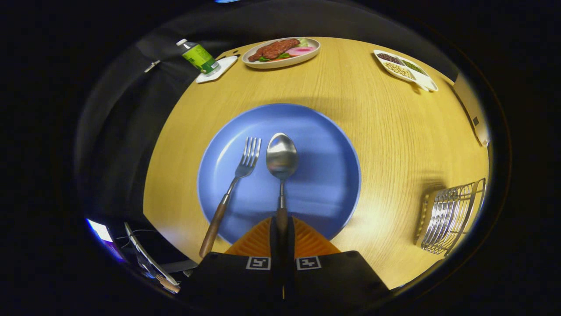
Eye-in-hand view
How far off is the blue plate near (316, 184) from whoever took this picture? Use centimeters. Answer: 15.7
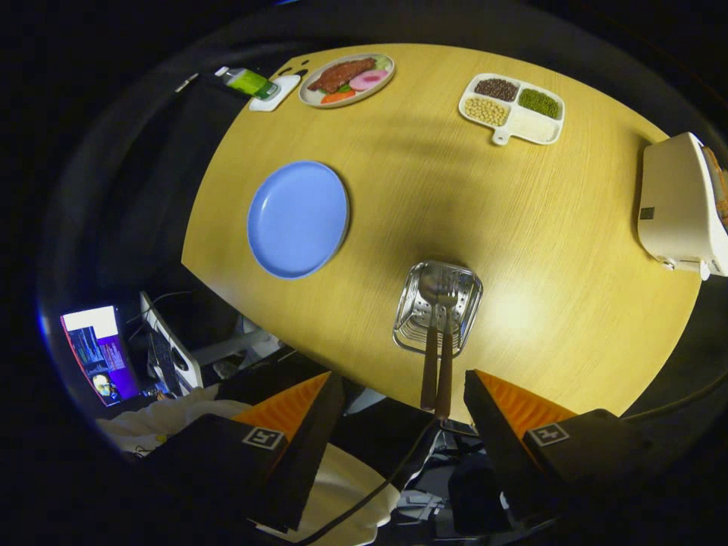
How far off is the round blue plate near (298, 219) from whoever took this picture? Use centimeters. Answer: 39.3
